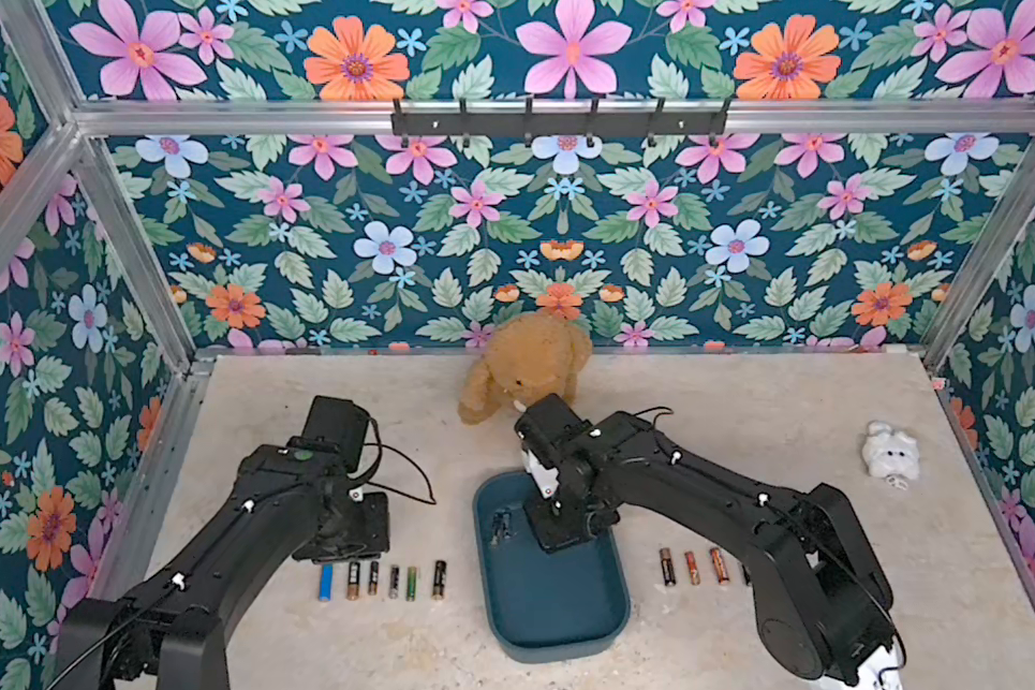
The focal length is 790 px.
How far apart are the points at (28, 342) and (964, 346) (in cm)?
128.4
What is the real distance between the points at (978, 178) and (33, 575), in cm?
128.7
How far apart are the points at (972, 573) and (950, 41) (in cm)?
63.7
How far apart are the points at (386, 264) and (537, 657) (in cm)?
59.4
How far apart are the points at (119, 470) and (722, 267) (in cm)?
91.5
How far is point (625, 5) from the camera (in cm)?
86.7
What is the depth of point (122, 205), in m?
1.046
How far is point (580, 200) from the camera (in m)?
1.064
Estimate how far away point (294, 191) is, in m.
1.049
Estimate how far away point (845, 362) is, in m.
1.236
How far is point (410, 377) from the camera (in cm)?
120.6
